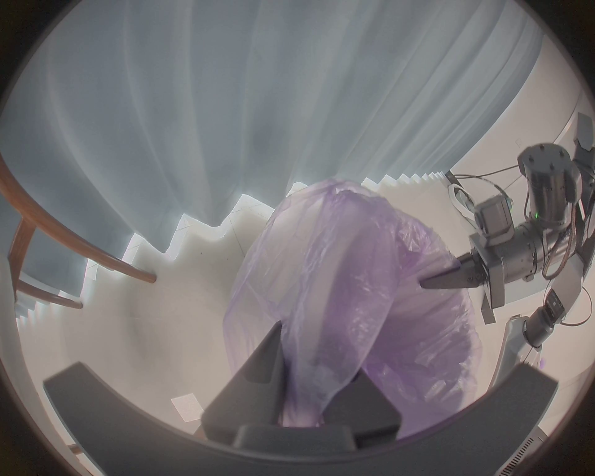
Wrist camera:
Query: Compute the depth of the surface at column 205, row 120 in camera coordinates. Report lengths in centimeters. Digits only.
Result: 23.5
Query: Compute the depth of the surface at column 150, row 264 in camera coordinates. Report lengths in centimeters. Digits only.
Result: 38.6
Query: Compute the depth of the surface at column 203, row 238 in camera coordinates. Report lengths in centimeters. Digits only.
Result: 47.6
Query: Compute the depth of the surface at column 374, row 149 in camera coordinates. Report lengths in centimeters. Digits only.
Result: 59.1
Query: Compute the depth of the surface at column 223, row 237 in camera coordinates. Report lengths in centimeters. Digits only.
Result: 49.8
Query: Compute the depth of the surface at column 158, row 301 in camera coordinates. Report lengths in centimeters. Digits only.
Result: 35.7
